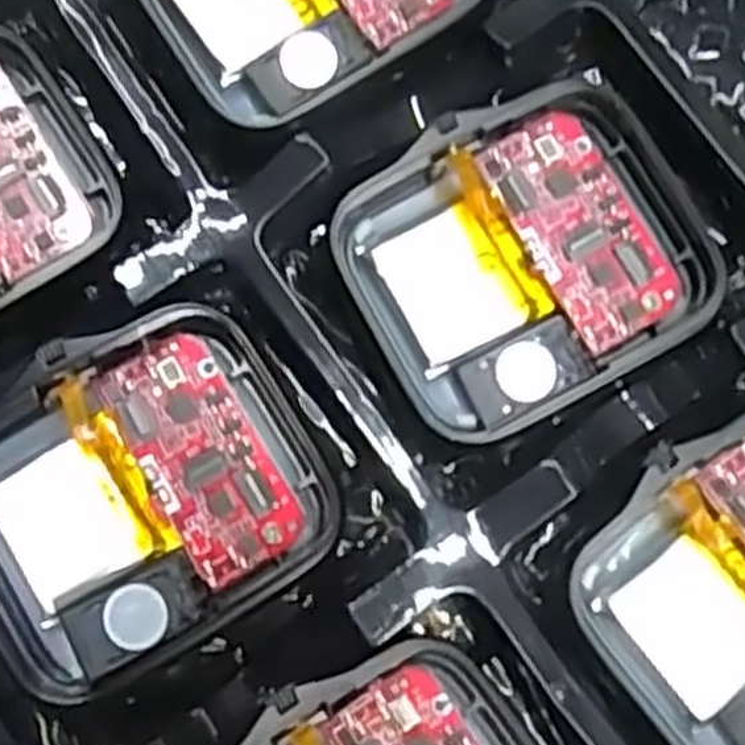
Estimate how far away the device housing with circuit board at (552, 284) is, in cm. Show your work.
Edge pixels: (375, 339), (671, 173)
Real size: about 4.3 cm
Size in pixels = sqrt((671 - 375)^2 + (339 - 173)^2) = 339 px
Focal length: about 1000 px
Depth = focal length * real size / size in pixels = 1000 * 4.3 / 339 = 12.7 cm
